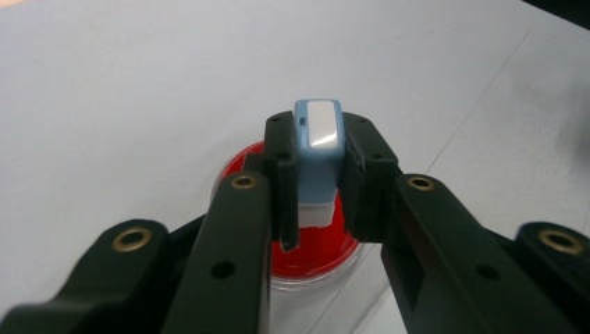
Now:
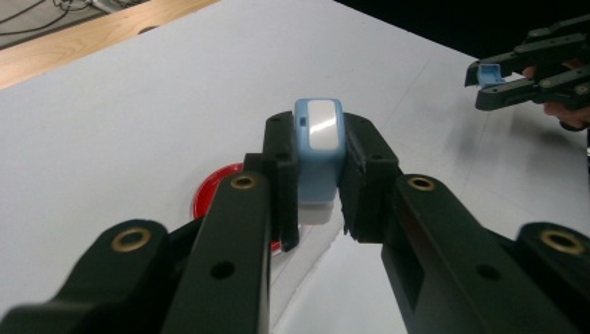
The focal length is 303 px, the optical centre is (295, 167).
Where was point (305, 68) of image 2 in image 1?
[373, 24]
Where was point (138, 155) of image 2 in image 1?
[152, 111]
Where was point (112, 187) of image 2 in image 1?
[113, 150]
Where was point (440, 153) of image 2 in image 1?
[551, 153]
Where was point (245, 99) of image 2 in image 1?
[296, 54]
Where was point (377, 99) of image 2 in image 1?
[465, 72]
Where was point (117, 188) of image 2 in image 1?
[120, 153]
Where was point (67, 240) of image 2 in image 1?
[43, 217]
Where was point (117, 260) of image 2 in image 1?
on the gripper
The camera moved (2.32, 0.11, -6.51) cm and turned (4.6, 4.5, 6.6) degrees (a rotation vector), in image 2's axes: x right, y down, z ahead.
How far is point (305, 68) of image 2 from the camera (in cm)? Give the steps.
Same point in image 1: (373, 24)
Lens distortion: small
Corrected for the turn = (373, 24) rotated by (-4.6, -4.5, -6.6) degrees = (331, 48)
Disparity in x = 331 − 305 = 26 px
Pixels from centre = 331 − 295 = 36 px
Depth = (focal length × move right − pixels from centre × move ahead) ÷ disparity = (303 × 2.32 − 36 × (-6.51)) ÷ 26 = (702.96 − (-234.36)) ÷ 26 = 937.32 ÷ 26 = 36.1 cm
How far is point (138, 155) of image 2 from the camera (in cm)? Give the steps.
Same point in image 1: (152, 111)
Lens distortion: small
Corrected for the turn = (152, 111) rotated by (-4.6, -4.5, -6.6) degrees = (119, 153)
Disparity in x = 119 − 138 = -19 px
Pixels from centre = 119 − 295 = -176 px
Depth = (focal length × move right − pixels from centre × move ahead) ÷ disparity = (303 × 2.32 − (-176) × (-6.51)) ÷ (-19) = (702.96 − 1145.76) ÷ (-19) = -442.8 ÷ (-19) = 23.3 cm
